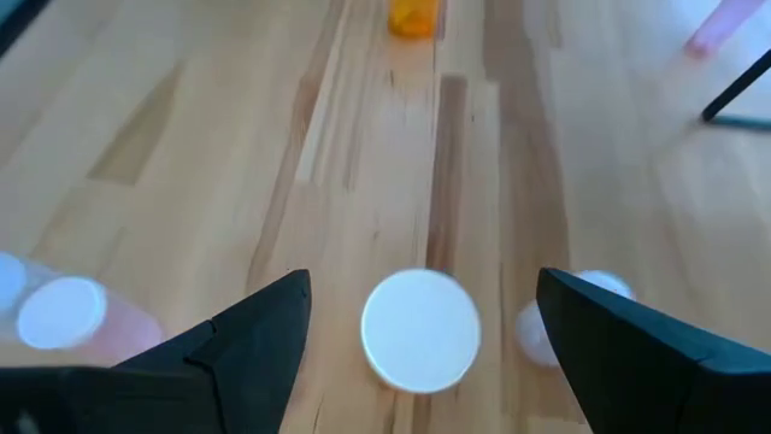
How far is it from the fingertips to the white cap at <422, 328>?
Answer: Estimated at 4.3 cm.
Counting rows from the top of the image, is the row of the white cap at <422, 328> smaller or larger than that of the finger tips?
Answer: The row number is larger for the white cap at <422, 328>.
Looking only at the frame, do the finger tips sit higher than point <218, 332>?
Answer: Yes.
